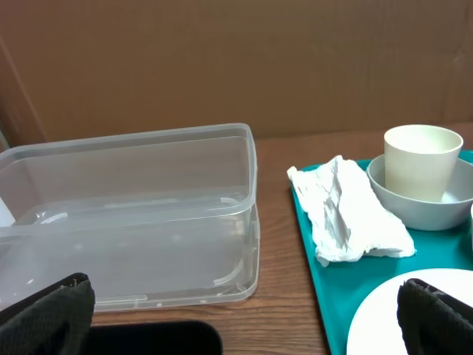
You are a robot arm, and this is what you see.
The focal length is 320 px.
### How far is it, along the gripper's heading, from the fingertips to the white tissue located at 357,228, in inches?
6.8 inches.

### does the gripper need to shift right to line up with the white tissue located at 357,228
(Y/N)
Y.

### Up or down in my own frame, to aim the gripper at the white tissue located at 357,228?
Down.

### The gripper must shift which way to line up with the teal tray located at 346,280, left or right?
Right.

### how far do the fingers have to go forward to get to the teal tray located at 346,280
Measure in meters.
0.155 meters.

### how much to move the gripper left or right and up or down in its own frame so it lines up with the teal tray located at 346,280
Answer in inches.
Right 3.6 inches / down 5.7 inches.

